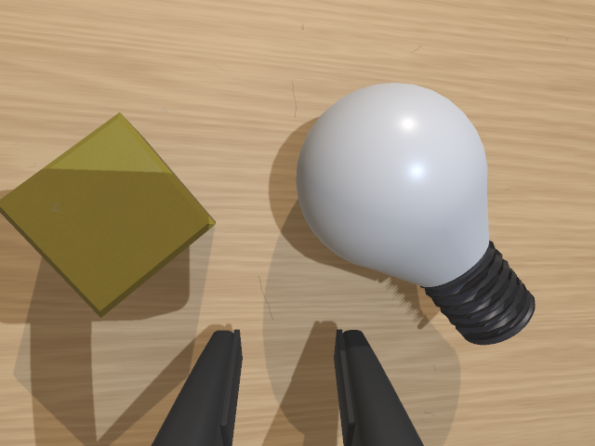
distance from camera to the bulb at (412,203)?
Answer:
9.1 centimeters
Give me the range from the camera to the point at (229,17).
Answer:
13.3 centimeters
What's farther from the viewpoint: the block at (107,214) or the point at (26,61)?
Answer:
the point at (26,61)
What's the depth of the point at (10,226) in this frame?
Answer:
12.1 centimeters
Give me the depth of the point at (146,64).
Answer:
12.8 centimeters
